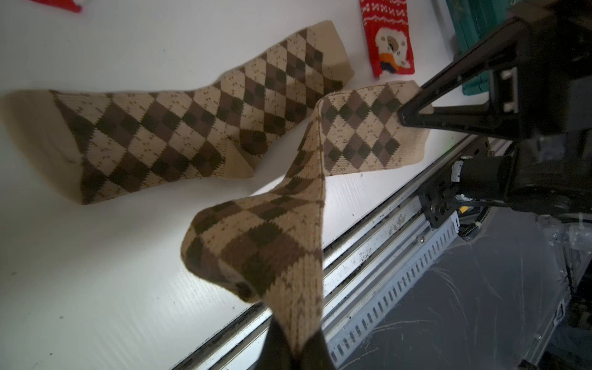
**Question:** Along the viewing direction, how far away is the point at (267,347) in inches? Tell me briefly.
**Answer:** It's about 2.5 inches away.

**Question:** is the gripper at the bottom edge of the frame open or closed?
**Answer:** It's closed, pinching the knit fabric.

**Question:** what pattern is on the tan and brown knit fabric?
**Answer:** It has an argyle pattern of brown diamonds on tan.

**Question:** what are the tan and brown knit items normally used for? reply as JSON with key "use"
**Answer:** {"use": "worn on the feet"}

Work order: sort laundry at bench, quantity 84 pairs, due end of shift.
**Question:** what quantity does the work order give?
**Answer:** The work order gives 84 pairs.

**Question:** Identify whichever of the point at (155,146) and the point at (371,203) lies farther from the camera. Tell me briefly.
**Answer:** Probably the point at (371,203).

